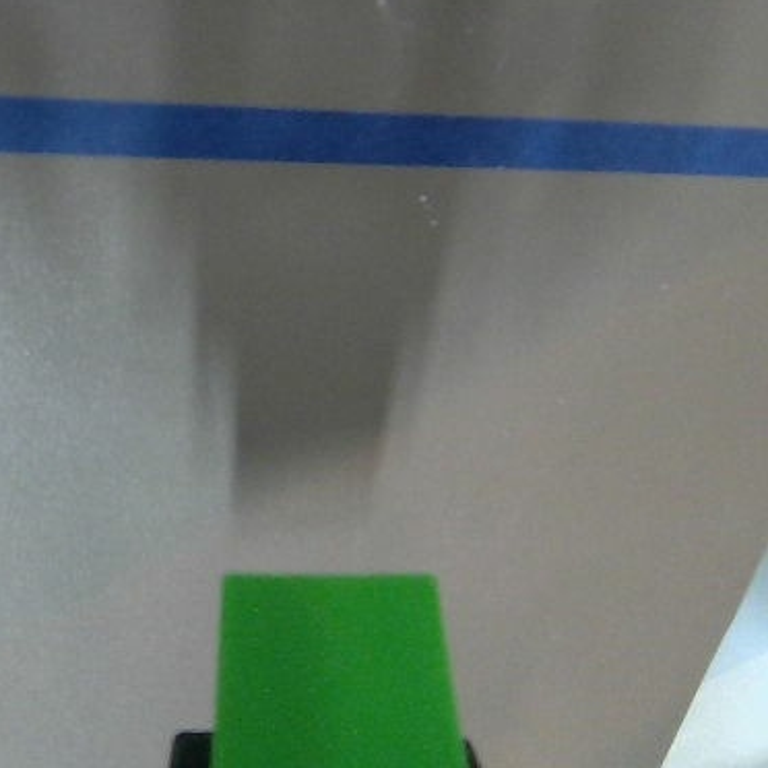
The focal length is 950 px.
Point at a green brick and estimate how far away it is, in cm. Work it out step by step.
Position in the image: (327, 663)
Endpoints: (217, 670), (451, 670)
Size in pixels = 451 - 217 = 234 px
True size ≈ 3.1 cm
Distance from the camera = focal length × true size / size in pixels = 950 × 3.1 / 234 = 12.6 cm
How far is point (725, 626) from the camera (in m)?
0.26
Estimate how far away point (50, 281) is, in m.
0.18
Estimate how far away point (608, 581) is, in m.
0.24
